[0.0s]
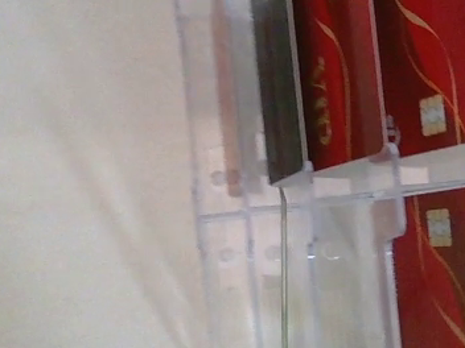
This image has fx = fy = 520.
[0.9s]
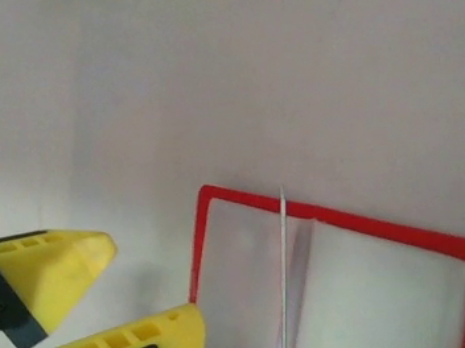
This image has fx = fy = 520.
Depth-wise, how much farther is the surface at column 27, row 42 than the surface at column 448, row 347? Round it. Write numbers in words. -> Thirty-eight centimetres.
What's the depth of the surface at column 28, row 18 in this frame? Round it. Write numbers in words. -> Fifty-four centimetres.
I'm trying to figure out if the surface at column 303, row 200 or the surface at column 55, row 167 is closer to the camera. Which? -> The surface at column 303, row 200.
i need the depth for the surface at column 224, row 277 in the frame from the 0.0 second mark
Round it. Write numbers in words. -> Twenty-four centimetres.
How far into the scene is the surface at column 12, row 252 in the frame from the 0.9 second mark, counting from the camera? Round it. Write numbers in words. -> Twenty-seven centimetres.
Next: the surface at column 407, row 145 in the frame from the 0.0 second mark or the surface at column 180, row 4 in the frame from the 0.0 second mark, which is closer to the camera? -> The surface at column 407, row 145 in the frame from the 0.0 second mark.
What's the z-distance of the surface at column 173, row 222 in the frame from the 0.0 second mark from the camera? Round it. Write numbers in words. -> Twenty-five centimetres.
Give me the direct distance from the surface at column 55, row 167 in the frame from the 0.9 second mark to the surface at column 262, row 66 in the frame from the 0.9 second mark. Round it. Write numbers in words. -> Twenty-seven centimetres.
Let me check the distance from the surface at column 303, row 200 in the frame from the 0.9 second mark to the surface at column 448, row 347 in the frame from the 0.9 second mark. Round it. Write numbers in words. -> Nine centimetres.
